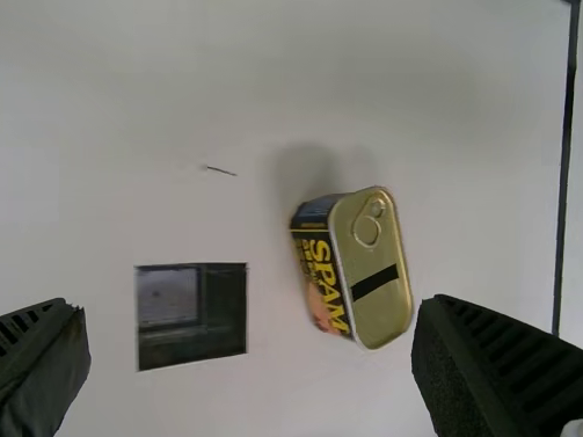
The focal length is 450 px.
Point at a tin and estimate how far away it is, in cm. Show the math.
Location: (347, 239)
Opposite edges: (337, 194), (371, 348)
Span in pixels = √((371 - 337)² + (348 - 194)²) = 158 px
True span ≈ 9.7 cm
Distance = focal length × true span / span in pixels = 450 × 9.7 / 158 = 27.6 cm
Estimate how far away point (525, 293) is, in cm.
43.5
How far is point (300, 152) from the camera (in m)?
0.300
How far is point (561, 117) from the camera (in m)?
0.438
